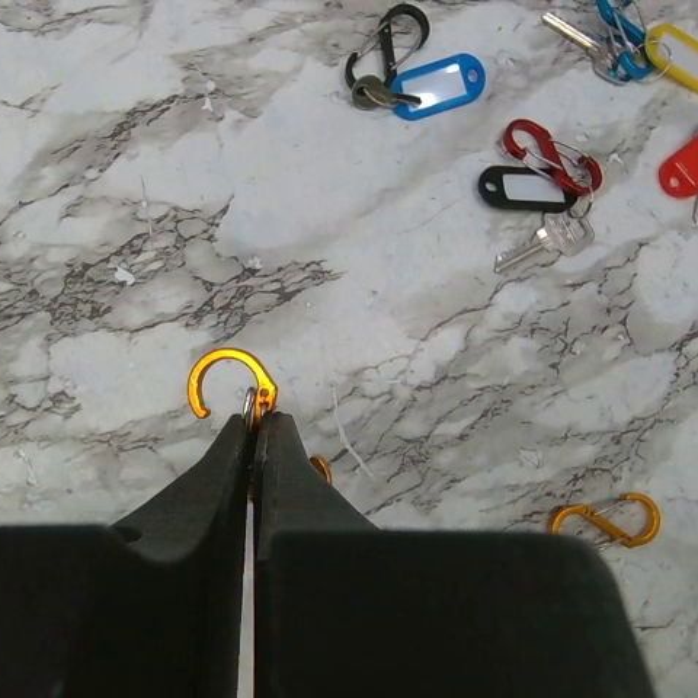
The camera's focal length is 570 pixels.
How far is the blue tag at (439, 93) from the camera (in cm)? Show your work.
Real size ≈ 2.2 cm
Opposite edges: (430, 64), (445, 110)
Size in the image = √((445 − 430)² + (110 − 64)²) = 48 px
Distance = focal length × real size / size in the image = 570 × 2.2 / 48 = 26.1 cm
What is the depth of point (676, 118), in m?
0.280
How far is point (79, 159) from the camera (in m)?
0.243
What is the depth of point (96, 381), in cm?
23.2
